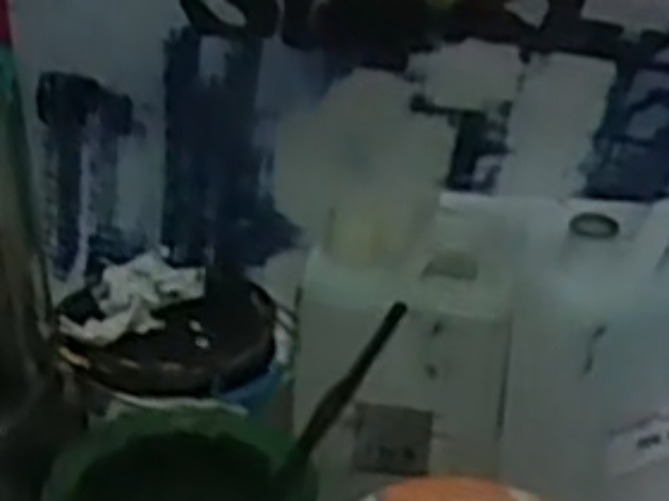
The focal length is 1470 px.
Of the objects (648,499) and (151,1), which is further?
(648,499)

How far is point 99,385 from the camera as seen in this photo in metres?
0.662

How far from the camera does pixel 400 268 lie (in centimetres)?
64.6

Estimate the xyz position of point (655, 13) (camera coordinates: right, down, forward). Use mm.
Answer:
(133, -98, 607)

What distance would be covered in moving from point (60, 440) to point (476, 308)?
198 millimetres

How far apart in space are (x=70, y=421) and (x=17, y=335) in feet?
0.188

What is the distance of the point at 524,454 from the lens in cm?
65.9

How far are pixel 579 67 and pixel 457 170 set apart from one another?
0.083 meters

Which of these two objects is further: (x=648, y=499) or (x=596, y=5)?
(x=648, y=499)

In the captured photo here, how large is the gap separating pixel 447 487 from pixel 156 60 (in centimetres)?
22.5

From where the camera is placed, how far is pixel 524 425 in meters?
0.652

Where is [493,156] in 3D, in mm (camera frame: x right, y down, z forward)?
(74, -44, 684)

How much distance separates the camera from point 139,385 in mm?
662

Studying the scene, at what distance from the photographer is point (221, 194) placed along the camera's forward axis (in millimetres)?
712

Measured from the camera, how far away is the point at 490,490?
0.603 m

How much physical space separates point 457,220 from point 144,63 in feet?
0.508

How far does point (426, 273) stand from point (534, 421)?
82 mm

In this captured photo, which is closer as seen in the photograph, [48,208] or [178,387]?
[178,387]

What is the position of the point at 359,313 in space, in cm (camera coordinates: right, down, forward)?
(1.1, 2.8, 64.7)

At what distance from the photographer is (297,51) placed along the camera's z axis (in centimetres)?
64.5

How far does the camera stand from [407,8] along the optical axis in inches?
24.53
